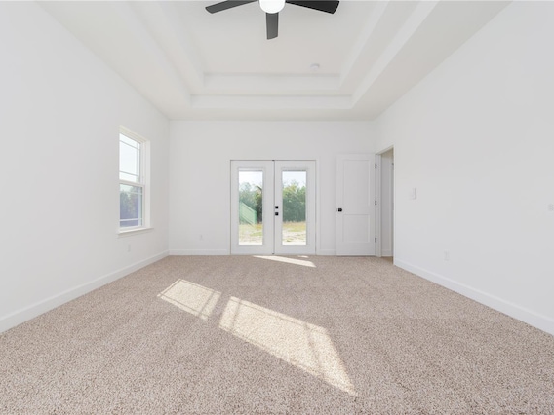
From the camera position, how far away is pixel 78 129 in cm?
266

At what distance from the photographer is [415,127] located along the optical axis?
3.81 m

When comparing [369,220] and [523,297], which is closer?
[523,297]

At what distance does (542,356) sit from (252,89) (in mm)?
4337

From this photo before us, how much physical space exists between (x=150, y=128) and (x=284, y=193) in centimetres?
268

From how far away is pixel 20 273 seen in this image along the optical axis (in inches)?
80.3

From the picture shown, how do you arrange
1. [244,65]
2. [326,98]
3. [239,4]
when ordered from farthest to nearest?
1. [326,98]
2. [244,65]
3. [239,4]

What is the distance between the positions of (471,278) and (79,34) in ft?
15.4

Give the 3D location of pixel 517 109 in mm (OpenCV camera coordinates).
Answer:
(2019, -825, 2247)

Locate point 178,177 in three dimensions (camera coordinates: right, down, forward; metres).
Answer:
(-1.95, -0.59, 5.15)

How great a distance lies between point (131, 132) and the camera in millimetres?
3740

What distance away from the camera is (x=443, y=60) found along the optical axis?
316cm

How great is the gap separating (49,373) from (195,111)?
165 inches

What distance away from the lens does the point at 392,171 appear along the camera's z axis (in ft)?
17.4

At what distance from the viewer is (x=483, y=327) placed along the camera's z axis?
2.05 meters

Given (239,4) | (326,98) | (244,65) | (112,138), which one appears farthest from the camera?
(326,98)

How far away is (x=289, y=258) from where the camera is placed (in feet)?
16.1

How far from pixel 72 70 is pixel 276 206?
12.0 ft

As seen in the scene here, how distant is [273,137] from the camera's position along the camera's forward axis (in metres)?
5.25

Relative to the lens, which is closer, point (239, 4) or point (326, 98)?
point (239, 4)

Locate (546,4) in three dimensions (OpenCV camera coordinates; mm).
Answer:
(2020, -1526, 2010)

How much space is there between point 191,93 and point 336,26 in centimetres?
252

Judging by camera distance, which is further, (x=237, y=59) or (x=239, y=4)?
(x=237, y=59)
